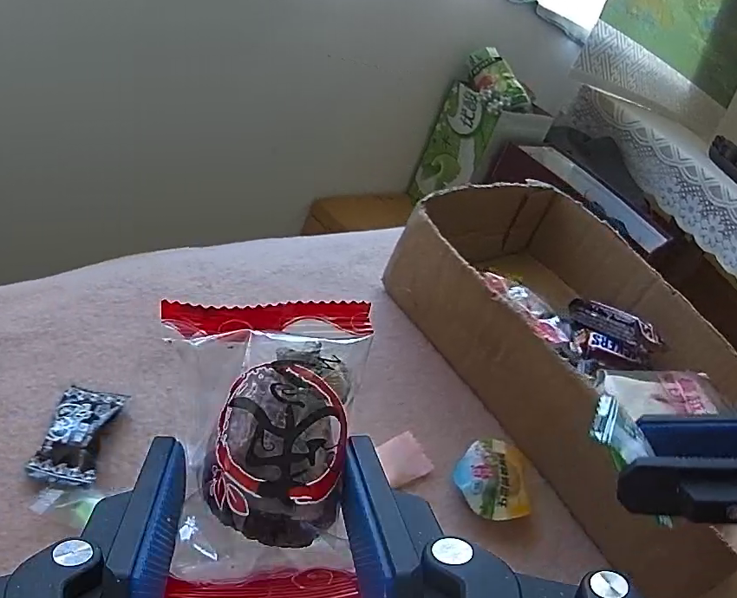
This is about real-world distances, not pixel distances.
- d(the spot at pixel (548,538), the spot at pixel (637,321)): 15.8 cm
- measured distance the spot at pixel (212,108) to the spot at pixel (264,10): 14.9 cm
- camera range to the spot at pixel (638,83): 123.0 cm
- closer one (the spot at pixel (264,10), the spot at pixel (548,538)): The spot at pixel (548,538)
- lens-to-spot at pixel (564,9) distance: 93.6 cm
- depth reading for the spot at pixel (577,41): 101.1 cm
